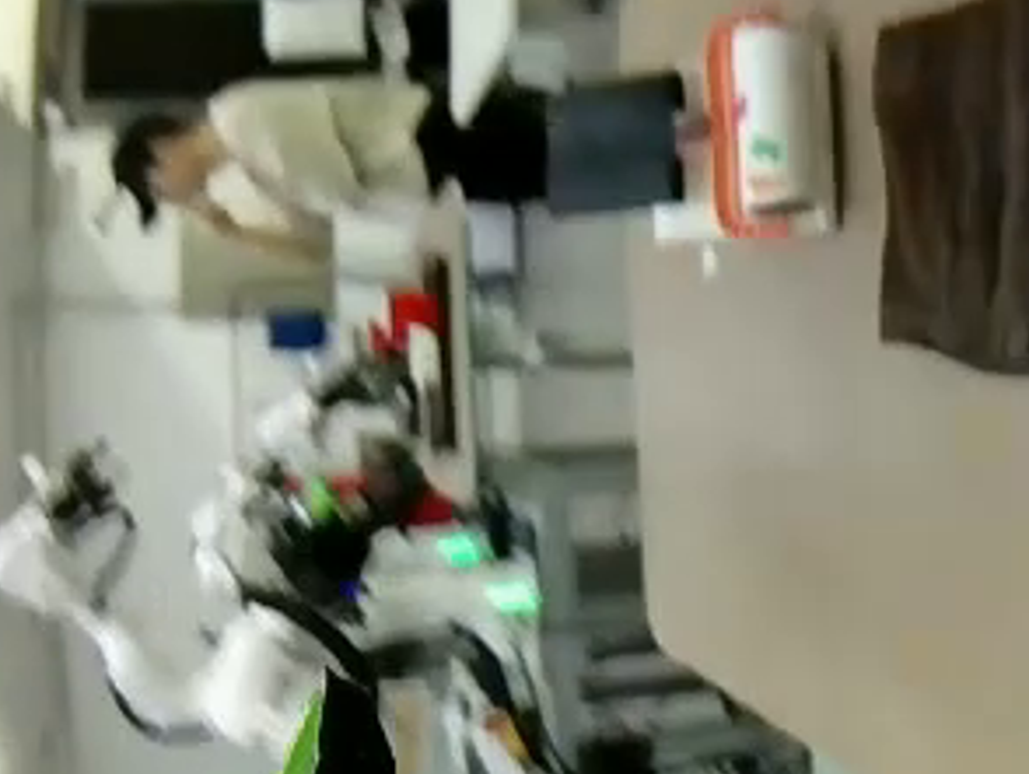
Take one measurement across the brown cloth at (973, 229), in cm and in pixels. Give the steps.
Actual size ≈ 16.9 cm
Edge pixels: (967, 2), (977, 367)
Size in pixels = √((977 − 967)² + (367 − 2)²) = 365 px
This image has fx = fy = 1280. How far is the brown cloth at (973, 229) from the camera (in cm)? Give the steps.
Distance from the camera = focal length × actual size ÷ size in pixels = 1280 × 16.9 ÷ 365 = 59.3 cm
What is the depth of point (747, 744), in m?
2.454
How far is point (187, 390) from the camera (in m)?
5.283
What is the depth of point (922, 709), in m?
0.653
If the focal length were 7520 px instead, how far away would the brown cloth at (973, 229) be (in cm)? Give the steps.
Distance from the camera = focal length × actual size ÷ size in pixels = 7520 × 16.9 ÷ 365 = 348.2 cm
